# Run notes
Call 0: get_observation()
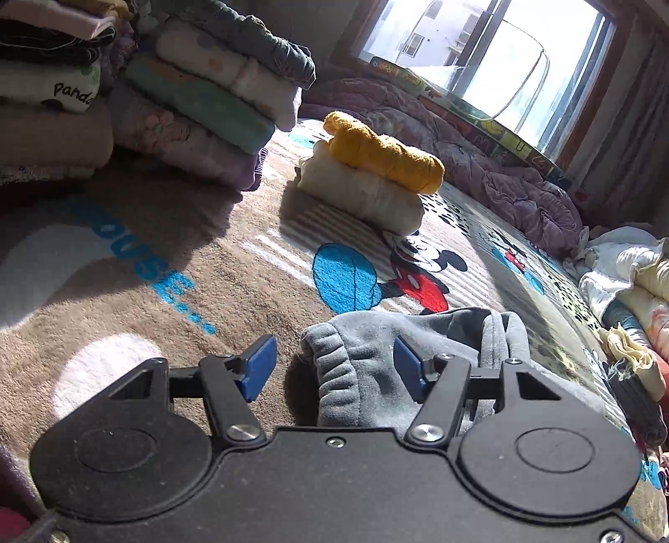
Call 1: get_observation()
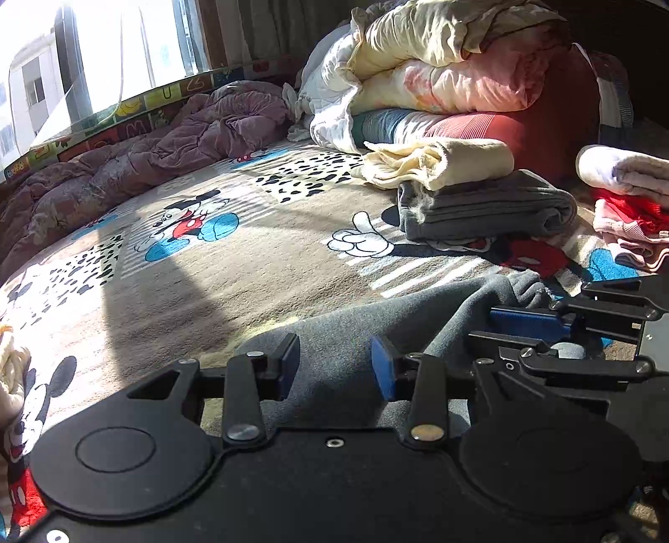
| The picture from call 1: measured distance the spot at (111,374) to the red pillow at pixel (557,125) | 741 mm |
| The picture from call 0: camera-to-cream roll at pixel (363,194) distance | 450 mm |
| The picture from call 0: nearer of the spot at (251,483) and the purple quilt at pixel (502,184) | The spot at (251,483) |
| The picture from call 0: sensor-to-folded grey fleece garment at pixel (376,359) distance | 175 mm |
